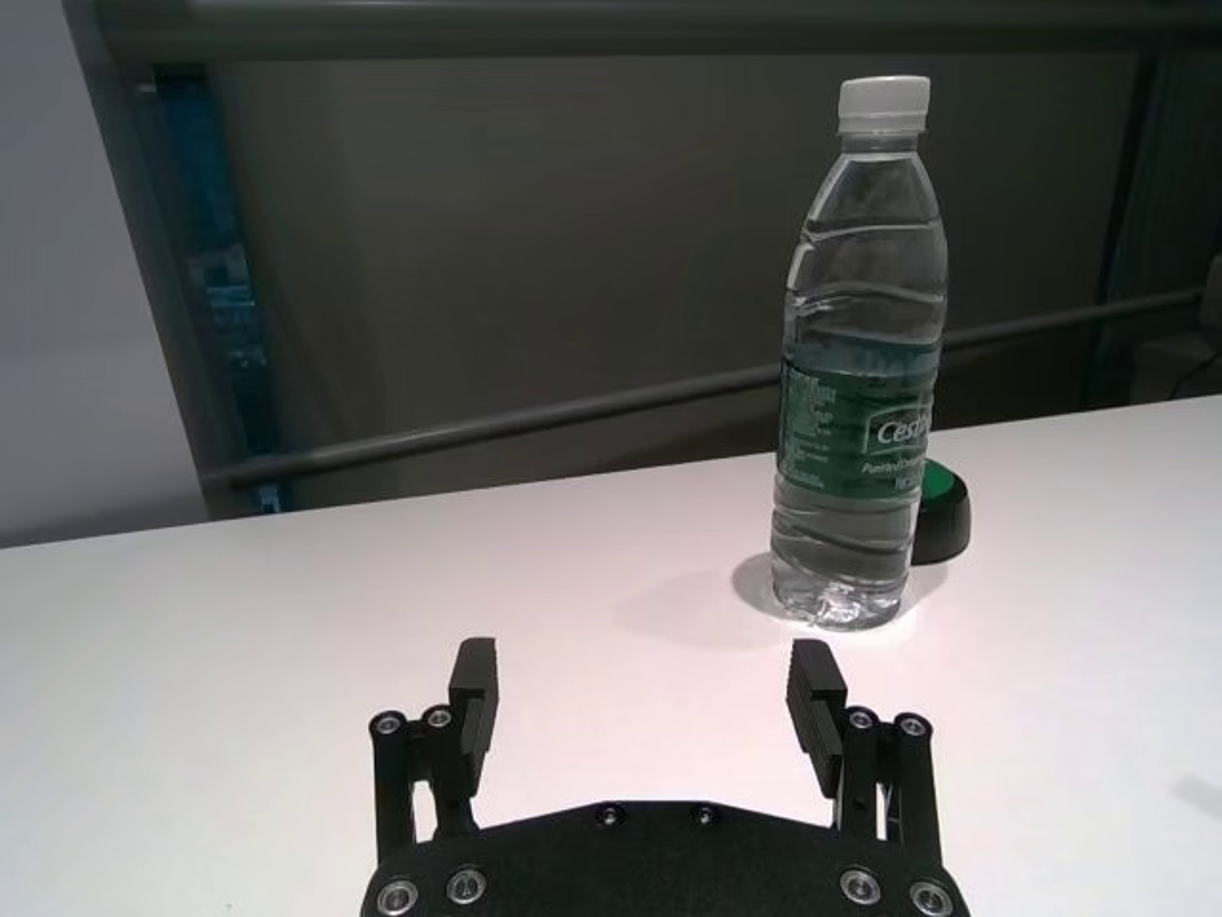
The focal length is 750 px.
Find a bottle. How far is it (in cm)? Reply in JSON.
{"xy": [867, 272], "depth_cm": 26.9}
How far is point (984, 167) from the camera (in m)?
1.102
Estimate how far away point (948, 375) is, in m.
1.208
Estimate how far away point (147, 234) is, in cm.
49.4
